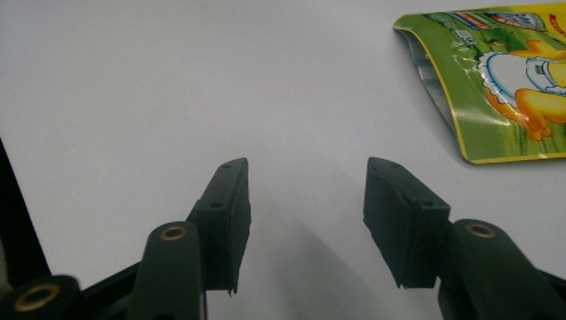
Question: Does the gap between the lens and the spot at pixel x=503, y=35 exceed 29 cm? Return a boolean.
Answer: false

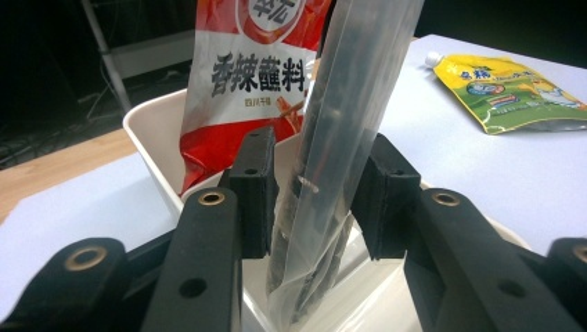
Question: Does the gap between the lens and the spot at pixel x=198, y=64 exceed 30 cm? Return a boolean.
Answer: false

